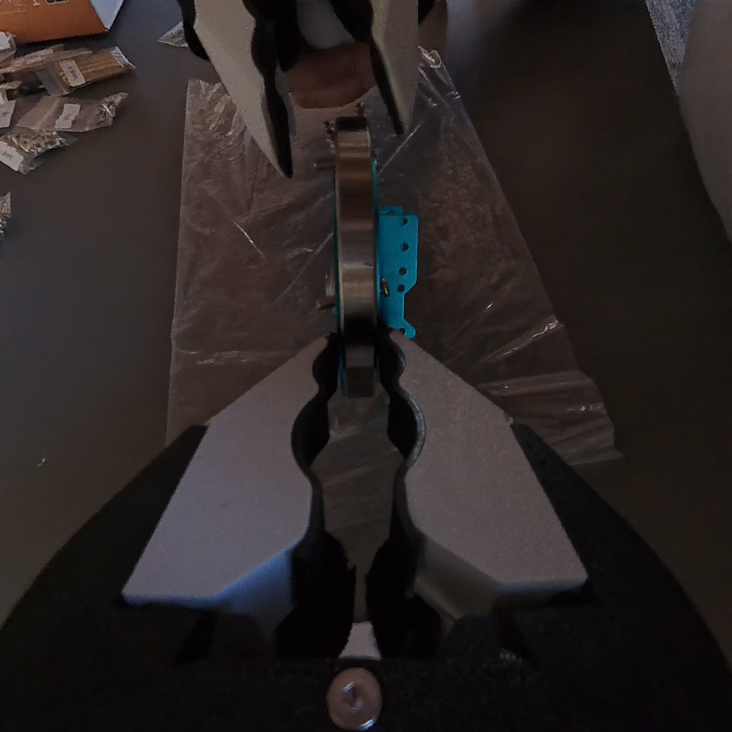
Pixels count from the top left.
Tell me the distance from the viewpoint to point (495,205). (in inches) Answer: ~9.6 in
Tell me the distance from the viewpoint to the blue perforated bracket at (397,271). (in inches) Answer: ~6.0 in
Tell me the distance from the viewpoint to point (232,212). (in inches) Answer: ~10.1 in
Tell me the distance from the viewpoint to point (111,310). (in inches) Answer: ~9.1 in
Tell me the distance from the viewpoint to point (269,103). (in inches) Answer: ~6.0 in
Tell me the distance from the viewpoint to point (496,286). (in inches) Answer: ~8.6 in
